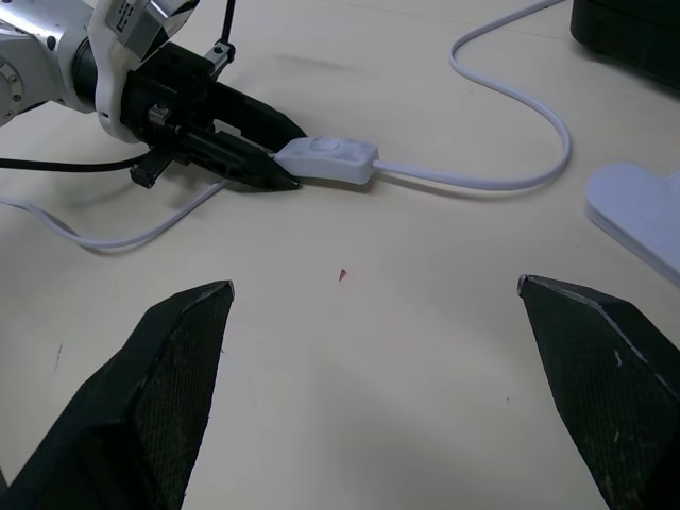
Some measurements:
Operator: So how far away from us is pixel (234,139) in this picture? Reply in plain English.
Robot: Around 10 inches.
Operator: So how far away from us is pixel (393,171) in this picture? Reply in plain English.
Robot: Around 9 inches.
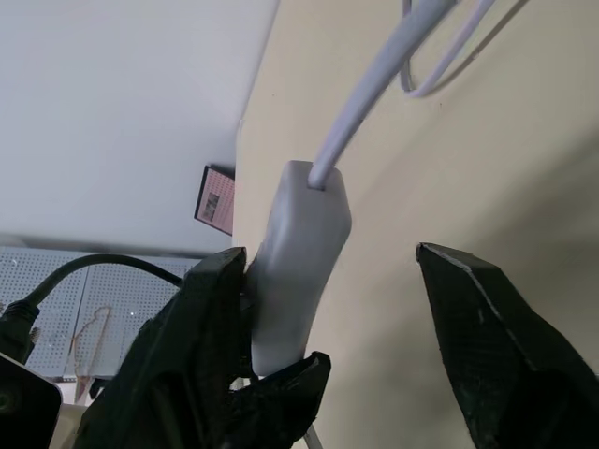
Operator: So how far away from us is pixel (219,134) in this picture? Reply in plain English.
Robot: Around 29 inches.
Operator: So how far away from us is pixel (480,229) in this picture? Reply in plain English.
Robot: Around 6 inches.
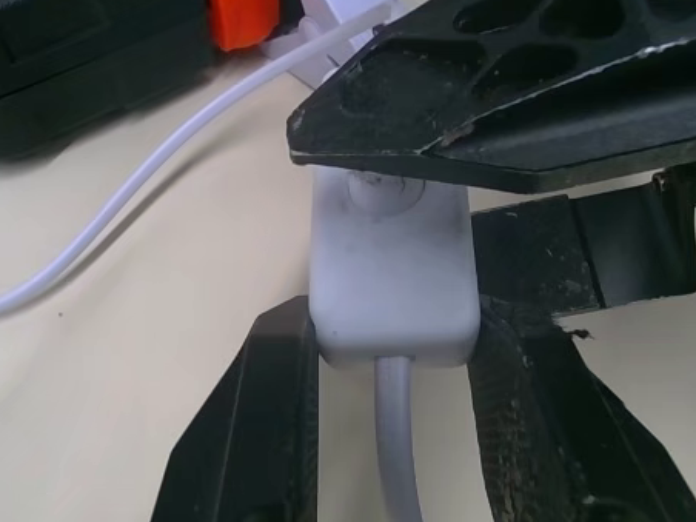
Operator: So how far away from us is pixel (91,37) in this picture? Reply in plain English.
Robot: Around 8 inches.
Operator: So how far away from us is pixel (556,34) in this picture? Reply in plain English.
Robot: Around 3 inches.
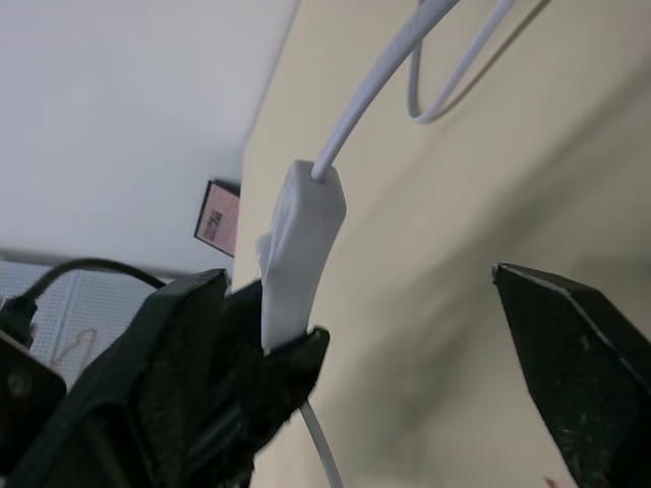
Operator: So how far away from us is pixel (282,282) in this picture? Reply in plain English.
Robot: Around 4 inches.
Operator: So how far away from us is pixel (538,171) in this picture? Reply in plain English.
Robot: Around 6 inches.
